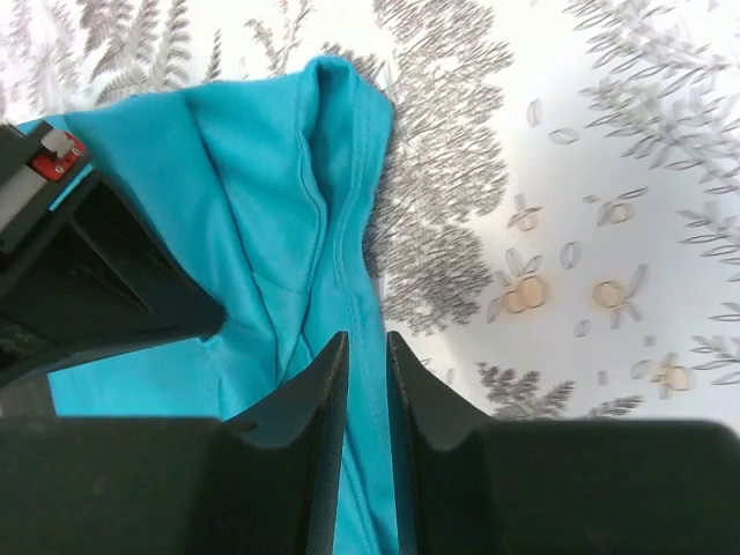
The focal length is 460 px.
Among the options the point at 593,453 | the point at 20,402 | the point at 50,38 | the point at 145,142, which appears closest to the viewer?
the point at 593,453

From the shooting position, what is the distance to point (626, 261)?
5.67 inches

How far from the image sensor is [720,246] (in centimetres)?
13.2

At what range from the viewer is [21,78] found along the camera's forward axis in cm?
27.5

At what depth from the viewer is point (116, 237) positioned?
0.540 feet

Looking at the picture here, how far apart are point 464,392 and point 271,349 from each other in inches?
3.30

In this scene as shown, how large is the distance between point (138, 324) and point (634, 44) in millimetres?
183

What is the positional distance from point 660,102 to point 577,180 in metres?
0.03

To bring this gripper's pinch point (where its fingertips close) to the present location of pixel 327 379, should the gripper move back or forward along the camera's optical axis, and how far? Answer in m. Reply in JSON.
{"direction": "back", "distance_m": 0.048}

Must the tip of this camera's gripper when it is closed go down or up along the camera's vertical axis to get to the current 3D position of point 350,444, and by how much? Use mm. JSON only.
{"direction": "down", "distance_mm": 48}

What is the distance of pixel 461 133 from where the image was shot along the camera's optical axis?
0.16 m

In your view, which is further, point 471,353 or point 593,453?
point 471,353

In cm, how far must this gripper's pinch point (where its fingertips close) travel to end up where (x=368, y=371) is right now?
3.5

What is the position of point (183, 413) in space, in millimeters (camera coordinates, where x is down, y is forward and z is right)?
(61, 212, -88)

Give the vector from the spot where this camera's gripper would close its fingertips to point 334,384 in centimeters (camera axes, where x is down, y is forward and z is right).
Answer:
(0.3, -4.9, -0.6)

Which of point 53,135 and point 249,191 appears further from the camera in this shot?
point 249,191

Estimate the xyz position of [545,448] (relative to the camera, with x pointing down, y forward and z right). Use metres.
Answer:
(0.012, 0.032, 0.013)

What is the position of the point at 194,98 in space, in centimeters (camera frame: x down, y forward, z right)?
(-7.6, 18.7, -7.3)

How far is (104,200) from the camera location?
15.9 centimetres

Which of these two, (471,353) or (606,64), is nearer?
(606,64)

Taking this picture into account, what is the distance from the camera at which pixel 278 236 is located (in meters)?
0.19

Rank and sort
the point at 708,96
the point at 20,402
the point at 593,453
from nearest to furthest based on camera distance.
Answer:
the point at 593,453 → the point at 708,96 → the point at 20,402

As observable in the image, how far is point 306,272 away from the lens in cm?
18.4

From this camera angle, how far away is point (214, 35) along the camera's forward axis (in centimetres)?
20.2

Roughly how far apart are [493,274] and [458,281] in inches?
0.53

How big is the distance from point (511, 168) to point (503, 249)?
0.03m

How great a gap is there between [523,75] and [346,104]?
0.203 feet
